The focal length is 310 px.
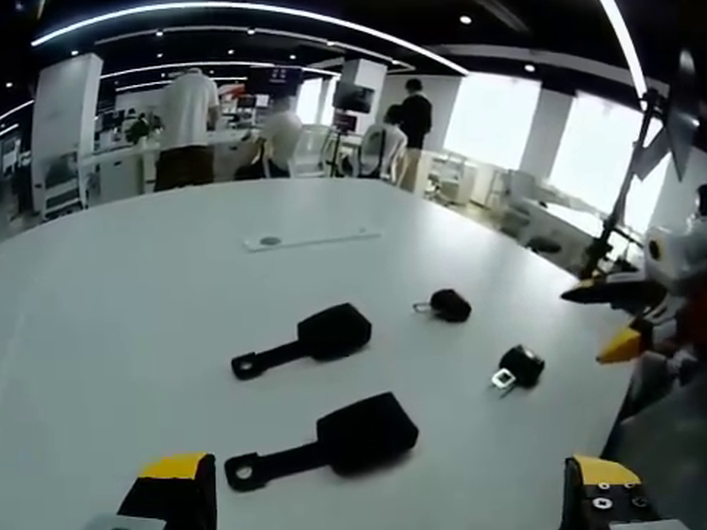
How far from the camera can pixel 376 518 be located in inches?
6.65

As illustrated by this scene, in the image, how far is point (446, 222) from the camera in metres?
0.89

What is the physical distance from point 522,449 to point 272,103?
3336mm

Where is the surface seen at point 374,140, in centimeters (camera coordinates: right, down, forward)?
(17.7, -120.3, 281.8)

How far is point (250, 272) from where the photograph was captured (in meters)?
0.47

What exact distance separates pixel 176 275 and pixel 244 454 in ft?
1.07

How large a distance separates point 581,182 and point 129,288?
4813mm

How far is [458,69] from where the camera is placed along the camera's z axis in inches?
181.62

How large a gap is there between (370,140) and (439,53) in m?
3.63

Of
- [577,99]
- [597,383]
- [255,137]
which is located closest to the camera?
[597,383]

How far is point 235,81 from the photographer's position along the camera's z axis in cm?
525.0

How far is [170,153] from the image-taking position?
85.43 inches

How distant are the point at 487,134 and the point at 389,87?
2.49 meters

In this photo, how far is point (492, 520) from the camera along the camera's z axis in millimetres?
164

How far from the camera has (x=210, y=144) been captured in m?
2.50

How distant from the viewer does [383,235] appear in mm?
694

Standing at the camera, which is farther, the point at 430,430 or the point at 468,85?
the point at 468,85

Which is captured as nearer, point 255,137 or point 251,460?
point 251,460

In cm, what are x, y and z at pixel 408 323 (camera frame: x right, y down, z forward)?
(7.2, 7.7, 39.9)

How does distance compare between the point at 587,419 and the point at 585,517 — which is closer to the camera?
the point at 585,517

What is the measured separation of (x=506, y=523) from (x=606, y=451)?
0.18 meters

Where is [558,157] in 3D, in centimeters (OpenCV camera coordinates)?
(291.1, -170.6, 367.4)

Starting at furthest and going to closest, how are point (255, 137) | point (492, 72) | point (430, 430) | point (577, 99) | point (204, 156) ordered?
1. point (492, 72)
2. point (577, 99)
3. point (255, 137)
4. point (204, 156)
5. point (430, 430)
